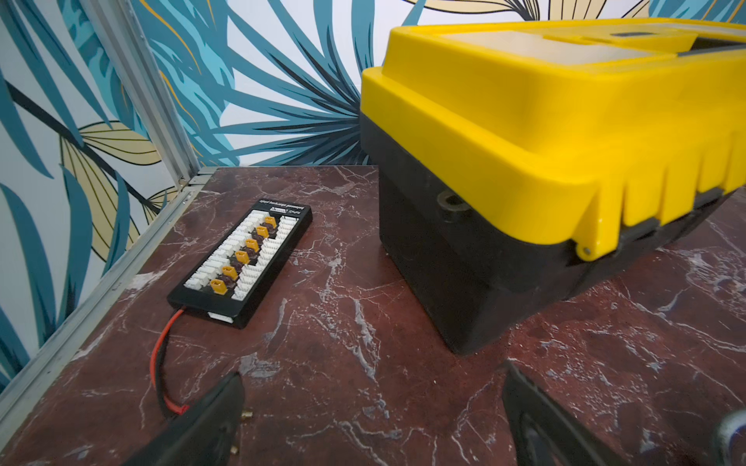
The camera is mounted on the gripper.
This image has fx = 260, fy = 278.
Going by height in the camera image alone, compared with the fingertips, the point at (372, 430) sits lower.
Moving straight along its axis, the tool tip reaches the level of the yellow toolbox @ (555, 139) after 32mm.
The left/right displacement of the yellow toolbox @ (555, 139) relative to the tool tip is 64mm right.
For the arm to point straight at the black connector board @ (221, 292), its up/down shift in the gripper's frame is 55mm down.
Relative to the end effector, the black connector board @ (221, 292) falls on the left.
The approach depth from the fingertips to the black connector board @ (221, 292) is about 115mm.
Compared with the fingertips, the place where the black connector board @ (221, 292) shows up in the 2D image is higher.
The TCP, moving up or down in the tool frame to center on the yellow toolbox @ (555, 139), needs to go 74mm up.
